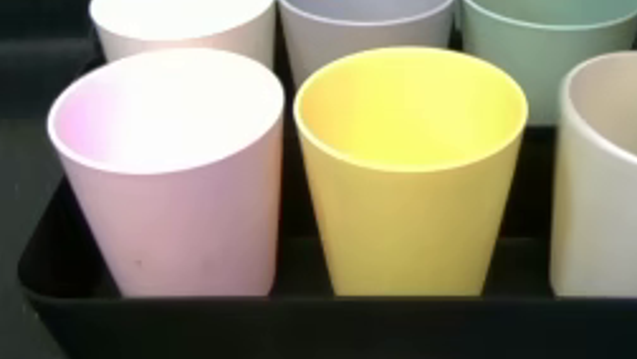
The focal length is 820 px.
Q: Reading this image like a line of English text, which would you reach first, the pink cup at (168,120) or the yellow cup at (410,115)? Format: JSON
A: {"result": "the pink cup"}
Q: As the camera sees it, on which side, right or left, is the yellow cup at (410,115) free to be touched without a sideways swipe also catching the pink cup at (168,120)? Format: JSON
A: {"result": "right"}
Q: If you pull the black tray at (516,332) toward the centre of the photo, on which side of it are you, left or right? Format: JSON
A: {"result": "left"}
